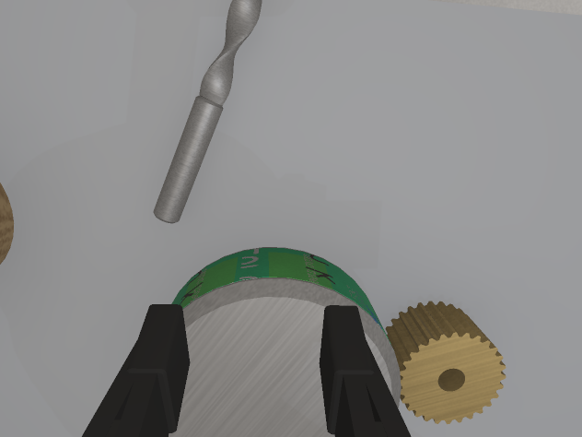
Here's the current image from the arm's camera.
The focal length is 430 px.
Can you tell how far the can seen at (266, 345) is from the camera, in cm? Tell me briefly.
The can seen at (266, 345) sits about 13.0 centimeters away.
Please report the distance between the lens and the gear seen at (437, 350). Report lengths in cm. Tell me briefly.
14.9 centimeters or so.
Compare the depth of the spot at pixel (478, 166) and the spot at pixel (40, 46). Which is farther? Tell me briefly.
The spot at pixel (478, 166) is more distant.
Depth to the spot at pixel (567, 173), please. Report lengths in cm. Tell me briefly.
15.7 centimeters.
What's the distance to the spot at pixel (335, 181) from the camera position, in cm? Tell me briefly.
15.3 centimeters, roughly.
